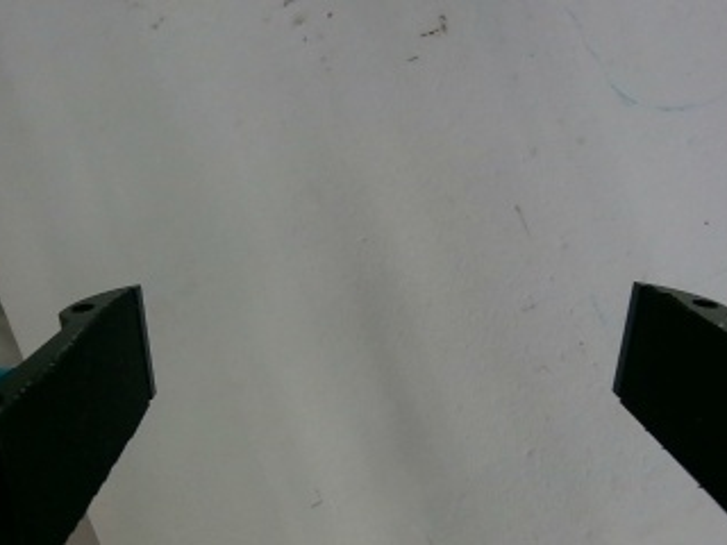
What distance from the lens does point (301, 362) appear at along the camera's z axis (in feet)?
0.730

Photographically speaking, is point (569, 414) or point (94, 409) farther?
point (569, 414)

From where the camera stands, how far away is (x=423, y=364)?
0.224 meters

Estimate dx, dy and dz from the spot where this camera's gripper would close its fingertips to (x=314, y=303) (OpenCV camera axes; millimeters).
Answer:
(-23, 8, 111)

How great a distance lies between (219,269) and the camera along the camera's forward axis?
224 millimetres

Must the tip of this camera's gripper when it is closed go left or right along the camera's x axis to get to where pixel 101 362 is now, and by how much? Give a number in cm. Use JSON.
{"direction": "left", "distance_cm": 4.4}

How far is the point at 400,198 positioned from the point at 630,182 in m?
0.104

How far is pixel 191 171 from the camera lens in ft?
0.741

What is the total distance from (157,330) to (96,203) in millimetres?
67

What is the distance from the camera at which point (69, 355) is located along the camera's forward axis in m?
0.069

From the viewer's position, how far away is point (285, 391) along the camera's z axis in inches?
8.73

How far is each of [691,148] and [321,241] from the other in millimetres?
173

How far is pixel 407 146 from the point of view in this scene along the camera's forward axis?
0.229 metres

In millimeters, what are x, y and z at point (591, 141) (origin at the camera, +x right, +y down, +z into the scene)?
(103, -59, 232)

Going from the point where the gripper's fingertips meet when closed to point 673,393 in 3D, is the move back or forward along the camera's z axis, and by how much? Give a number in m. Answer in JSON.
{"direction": "back", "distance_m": 0.025}

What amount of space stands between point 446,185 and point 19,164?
20.3 cm

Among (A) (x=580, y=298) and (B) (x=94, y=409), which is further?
(A) (x=580, y=298)

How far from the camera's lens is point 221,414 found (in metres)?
0.220

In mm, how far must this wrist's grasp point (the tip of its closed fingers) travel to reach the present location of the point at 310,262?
115

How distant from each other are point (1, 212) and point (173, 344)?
106 mm

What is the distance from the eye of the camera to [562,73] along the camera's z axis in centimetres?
23.2

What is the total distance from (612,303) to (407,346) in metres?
0.093

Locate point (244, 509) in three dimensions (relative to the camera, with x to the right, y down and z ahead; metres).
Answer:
(-0.054, 0.107, 0.218)

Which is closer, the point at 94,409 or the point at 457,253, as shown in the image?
the point at 94,409

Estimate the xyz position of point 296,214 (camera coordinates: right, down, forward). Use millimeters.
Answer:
(-31, -27, 226)
